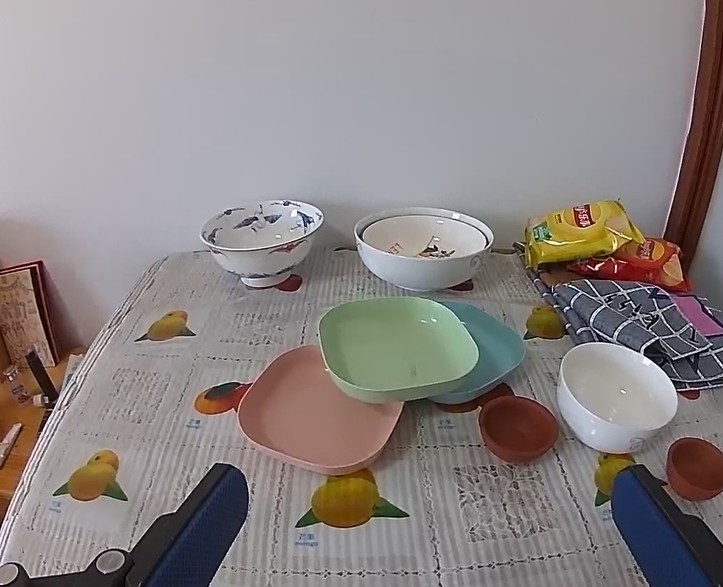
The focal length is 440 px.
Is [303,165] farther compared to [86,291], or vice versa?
[86,291]

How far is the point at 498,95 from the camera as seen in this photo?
627 mm

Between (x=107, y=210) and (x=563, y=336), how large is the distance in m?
0.779

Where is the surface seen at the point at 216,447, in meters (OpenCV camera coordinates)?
(-0.139, 0.138, 0.373)

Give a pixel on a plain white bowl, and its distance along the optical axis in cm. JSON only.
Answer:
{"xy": [614, 393], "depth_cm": 37.6}

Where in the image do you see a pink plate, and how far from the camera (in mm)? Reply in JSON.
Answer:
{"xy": [311, 417], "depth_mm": 394}

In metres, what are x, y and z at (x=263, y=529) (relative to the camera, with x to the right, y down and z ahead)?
(-0.083, 0.179, 0.298)

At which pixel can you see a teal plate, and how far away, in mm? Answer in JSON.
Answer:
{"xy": [495, 341], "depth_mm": 475}

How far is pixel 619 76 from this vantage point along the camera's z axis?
23.26 inches

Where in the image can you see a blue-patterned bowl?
(261, 237)

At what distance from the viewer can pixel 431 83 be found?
0.621 metres

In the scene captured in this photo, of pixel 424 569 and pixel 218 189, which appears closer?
pixel 424 569

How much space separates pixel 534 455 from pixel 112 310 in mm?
814

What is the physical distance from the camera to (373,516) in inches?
12.13

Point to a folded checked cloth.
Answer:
(649, 326)

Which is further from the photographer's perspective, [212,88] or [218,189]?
[218,189]

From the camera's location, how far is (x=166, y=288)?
0.626 metres

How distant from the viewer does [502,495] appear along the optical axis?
1.036 feet

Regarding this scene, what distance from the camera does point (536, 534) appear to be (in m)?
0.279

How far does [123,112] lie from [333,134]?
0.372 meters

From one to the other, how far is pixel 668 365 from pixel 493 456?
0.852 ft

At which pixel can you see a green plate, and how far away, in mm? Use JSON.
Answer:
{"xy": [398, 346], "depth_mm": 435}

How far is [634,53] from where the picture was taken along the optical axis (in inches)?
22.24
